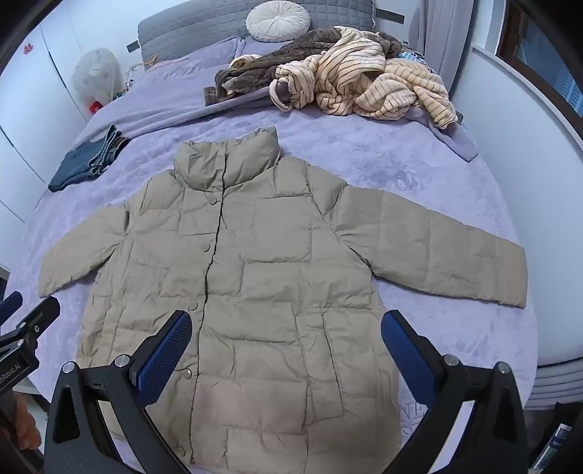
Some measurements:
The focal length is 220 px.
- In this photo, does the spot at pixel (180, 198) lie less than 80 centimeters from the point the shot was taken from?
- yes
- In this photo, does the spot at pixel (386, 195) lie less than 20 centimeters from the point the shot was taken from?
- no
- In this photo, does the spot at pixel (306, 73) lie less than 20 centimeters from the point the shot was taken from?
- no
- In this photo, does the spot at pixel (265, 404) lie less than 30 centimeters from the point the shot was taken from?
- yes
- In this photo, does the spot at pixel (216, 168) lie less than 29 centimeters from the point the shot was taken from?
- no
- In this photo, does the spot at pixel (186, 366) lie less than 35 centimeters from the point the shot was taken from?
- yes
